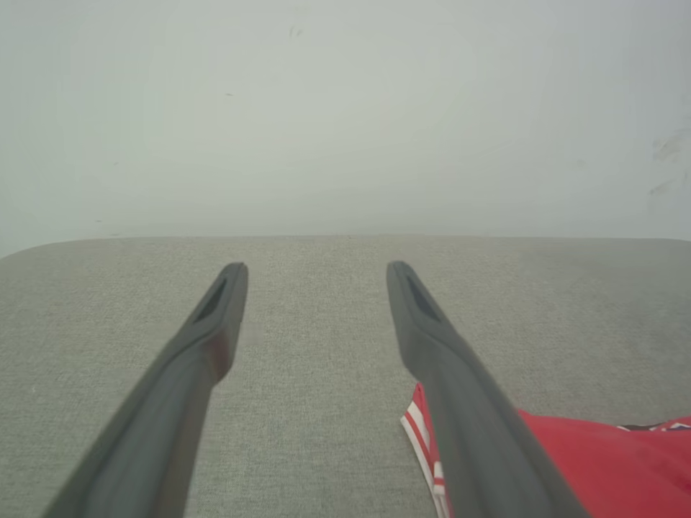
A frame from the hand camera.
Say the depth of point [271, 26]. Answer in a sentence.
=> Point [271, 26] lies at roughly 51.3 centimeters from the camera.
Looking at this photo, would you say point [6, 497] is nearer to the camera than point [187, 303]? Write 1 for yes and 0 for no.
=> 1
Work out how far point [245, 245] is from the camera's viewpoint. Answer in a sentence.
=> The depth at point [245, 245] is 46.3 centimeters.
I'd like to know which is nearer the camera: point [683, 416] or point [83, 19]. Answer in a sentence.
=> Between point [83, 19] and point [683, 416], the nearer to the camera turns out to be point [683, 416].
